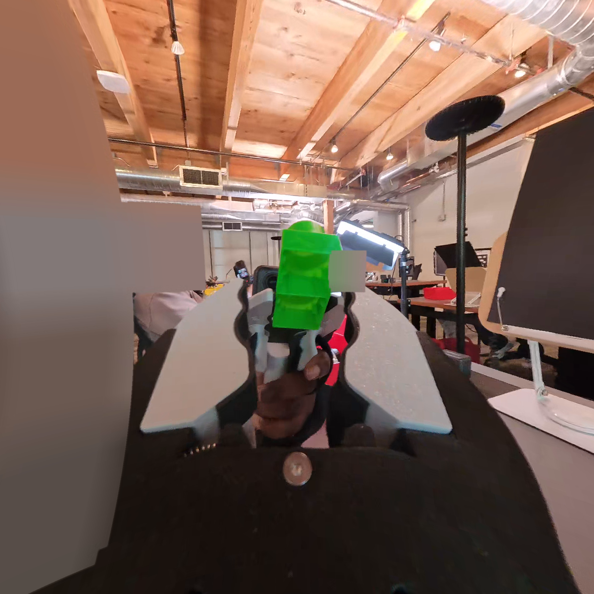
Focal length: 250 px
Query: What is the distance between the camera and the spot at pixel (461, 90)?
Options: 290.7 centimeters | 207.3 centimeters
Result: 290.7 centimeters
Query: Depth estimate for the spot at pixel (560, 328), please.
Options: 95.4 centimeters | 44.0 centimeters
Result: 44.0 centimeters
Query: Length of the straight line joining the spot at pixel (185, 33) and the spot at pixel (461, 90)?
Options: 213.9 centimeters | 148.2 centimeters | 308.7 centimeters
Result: 308.7 centimeters
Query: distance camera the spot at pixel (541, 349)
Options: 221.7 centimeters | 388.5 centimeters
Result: 221.7 centimeters
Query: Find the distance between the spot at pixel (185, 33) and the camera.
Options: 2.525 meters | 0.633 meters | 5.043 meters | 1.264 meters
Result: 2.525 meters
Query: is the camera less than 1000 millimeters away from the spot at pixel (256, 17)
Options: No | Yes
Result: No
